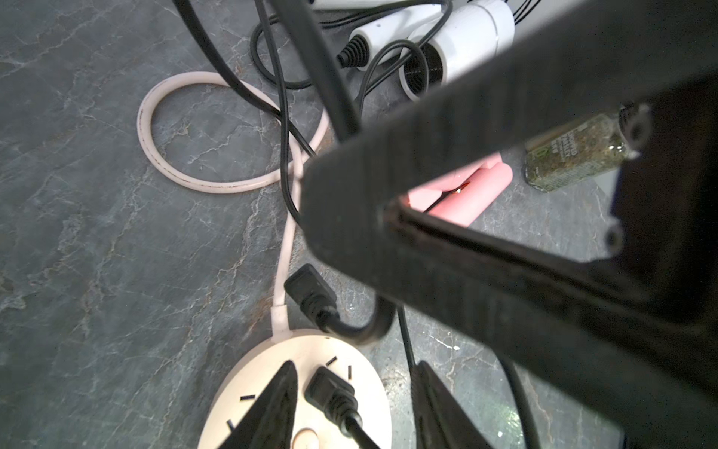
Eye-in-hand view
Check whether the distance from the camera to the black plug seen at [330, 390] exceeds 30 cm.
no
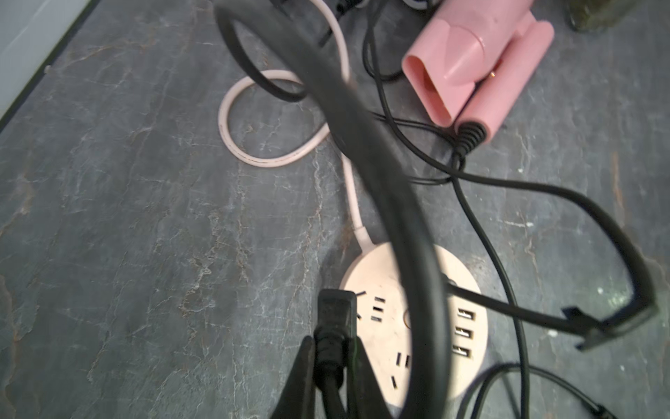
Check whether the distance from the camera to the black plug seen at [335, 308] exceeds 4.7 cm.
yes
